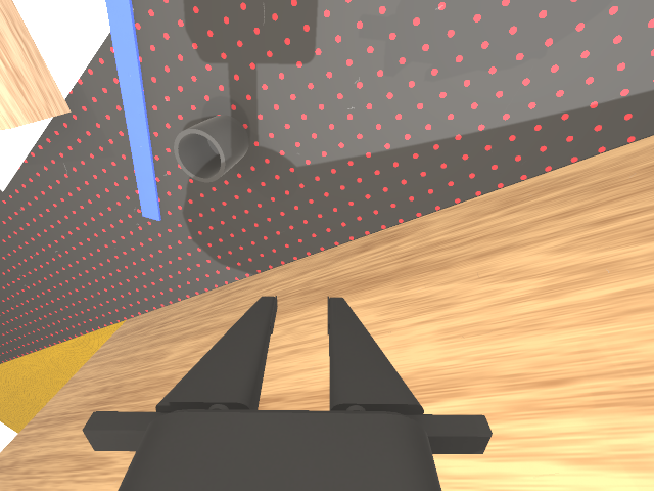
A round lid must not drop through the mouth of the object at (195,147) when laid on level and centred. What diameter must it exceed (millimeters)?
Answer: 38
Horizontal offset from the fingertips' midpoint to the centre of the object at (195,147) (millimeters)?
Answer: 132
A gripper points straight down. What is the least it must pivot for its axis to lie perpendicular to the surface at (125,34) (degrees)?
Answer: 0
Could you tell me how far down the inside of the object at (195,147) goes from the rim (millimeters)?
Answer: 46
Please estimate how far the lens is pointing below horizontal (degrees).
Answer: 54
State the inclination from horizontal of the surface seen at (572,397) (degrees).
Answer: 90
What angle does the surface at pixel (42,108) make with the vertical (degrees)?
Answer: 0
